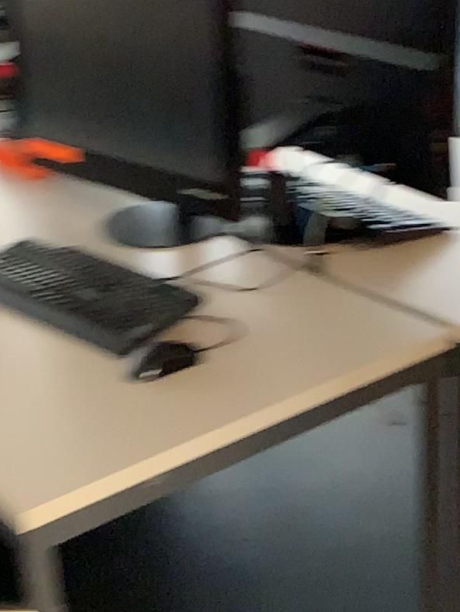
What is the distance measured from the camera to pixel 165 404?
1.64 metres

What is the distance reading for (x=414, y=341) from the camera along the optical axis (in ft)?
5.85

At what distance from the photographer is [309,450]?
2803mm

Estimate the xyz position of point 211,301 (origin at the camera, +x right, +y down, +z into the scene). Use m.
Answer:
(-0.03, -0.01, 1.92)

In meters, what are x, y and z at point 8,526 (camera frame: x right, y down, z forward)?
(-0.26, 0.26, 1.44)

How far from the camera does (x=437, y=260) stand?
6.63ft

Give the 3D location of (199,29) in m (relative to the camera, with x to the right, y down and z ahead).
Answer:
(-0.05, -0.42, 1.84)

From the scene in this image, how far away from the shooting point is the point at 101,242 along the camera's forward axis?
215cm

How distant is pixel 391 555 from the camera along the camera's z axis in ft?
8.26

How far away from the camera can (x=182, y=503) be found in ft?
8.80

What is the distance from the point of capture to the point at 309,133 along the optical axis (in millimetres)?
2105

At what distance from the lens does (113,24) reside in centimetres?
192
